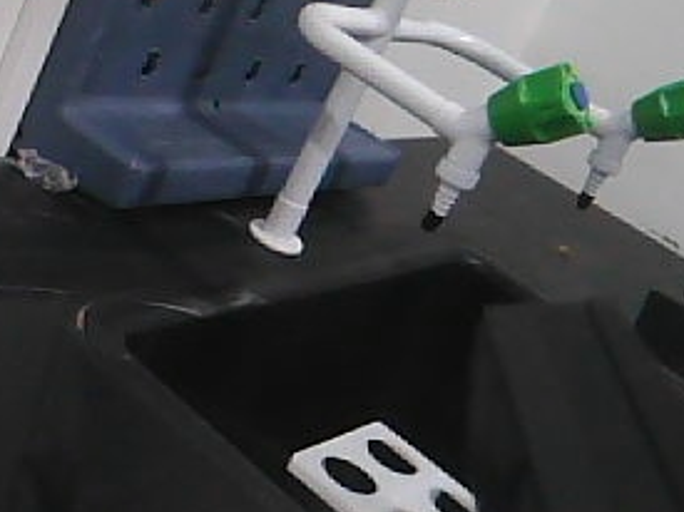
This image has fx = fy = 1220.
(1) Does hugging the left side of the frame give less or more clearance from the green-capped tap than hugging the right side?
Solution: more
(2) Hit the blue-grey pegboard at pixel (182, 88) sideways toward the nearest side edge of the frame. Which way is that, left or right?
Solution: left
